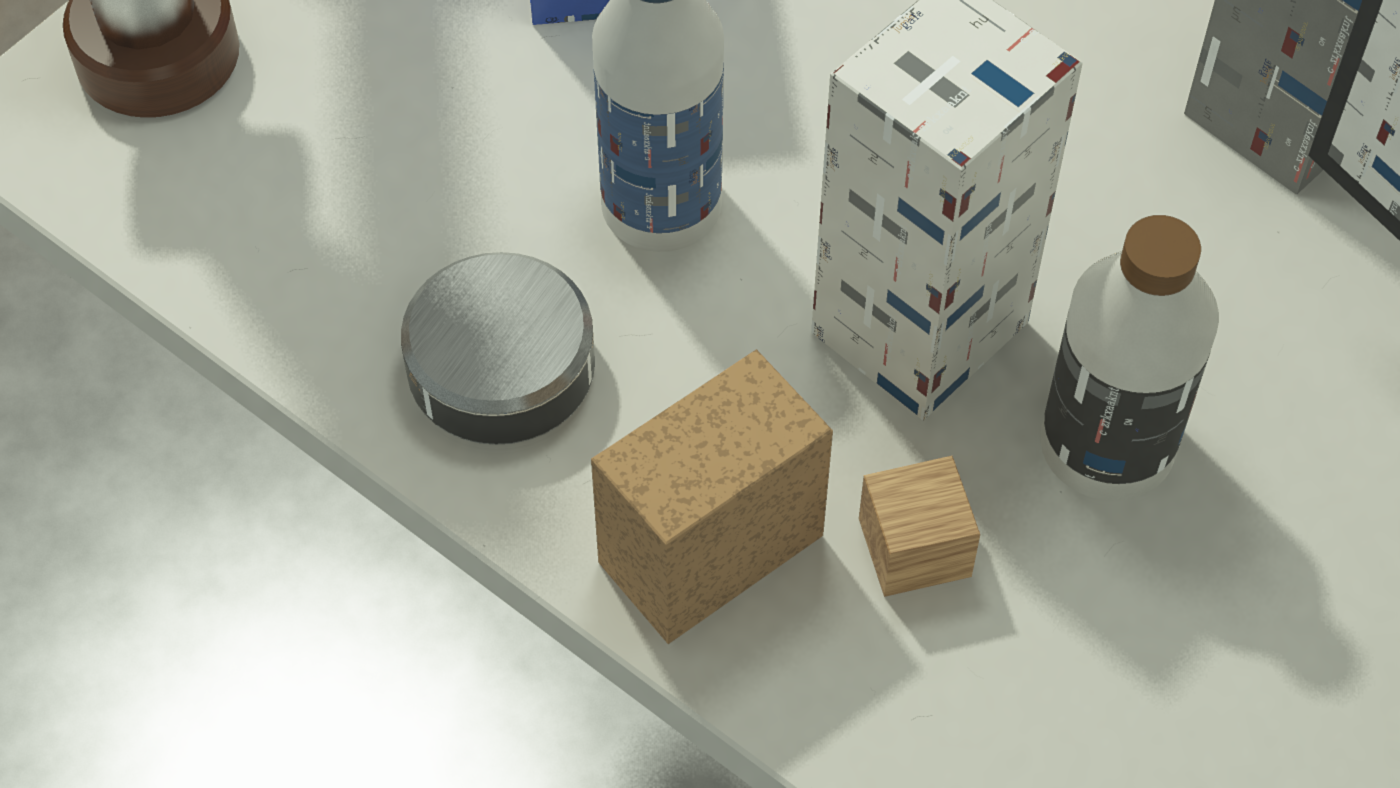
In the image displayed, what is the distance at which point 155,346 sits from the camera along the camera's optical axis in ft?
7.009

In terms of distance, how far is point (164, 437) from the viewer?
2089 millimetres

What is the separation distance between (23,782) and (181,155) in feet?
2.934

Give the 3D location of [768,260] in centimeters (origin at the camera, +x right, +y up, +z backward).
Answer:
(3.2, 6.2, -115.3)

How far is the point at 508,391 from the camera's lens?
1.074 m

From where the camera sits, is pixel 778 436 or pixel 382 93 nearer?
pixel 778 436

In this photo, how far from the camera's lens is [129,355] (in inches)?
83.92

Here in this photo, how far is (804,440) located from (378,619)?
106.0 cm

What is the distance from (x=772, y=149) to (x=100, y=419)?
3.508 ft

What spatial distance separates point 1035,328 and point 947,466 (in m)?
0.114

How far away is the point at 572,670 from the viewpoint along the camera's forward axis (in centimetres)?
197.6

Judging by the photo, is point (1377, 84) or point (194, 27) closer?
point (1377, 84)

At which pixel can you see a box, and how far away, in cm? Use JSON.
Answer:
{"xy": [938, 193], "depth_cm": 97.1}

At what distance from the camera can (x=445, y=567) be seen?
2.025m

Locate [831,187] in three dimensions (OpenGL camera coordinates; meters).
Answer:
(0.055, 0.086, -1.030)

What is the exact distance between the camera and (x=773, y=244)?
3.800 feet

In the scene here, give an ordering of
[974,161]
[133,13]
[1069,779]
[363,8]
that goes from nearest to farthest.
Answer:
[974,161]
[1069,779]
[133,13]
[363,8]

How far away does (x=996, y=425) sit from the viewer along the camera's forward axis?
3.631ft
